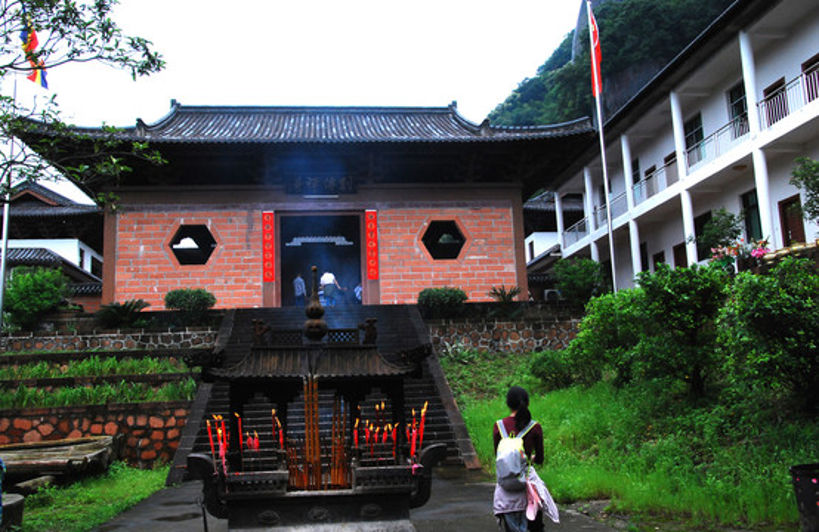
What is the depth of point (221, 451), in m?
5.44
